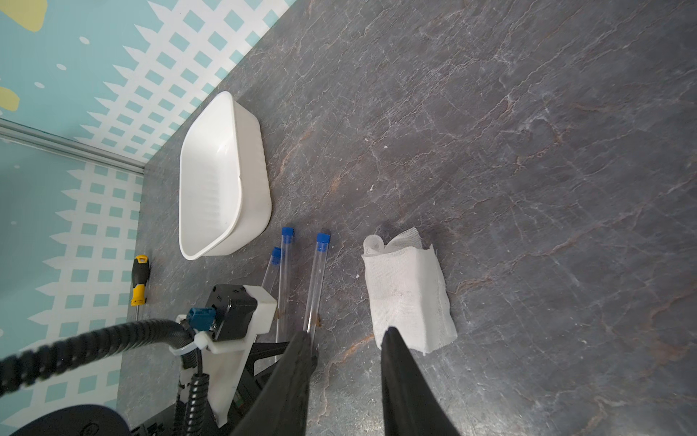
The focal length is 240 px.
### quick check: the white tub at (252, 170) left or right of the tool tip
left

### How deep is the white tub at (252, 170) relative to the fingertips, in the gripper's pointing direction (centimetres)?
28.4 cm

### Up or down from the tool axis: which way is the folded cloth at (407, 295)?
down

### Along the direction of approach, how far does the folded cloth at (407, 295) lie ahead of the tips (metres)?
0.090 m

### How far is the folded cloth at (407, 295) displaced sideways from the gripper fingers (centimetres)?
right 5.2 cm

